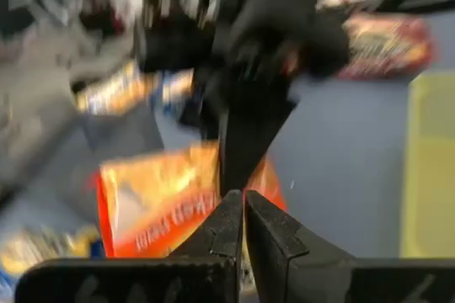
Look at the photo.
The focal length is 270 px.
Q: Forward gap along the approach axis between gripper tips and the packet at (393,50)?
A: 10.4 inches from the fingertips.
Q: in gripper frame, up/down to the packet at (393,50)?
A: About 2.5 inches up.
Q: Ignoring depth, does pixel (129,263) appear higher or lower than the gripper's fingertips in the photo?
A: Pixel (129,263) is lower in the photo.
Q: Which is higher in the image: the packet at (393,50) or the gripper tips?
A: The packet at (393,50) is higher in the image.
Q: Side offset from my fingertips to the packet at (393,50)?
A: Roughly 8.1 inches to the right for the packet at (393,50).
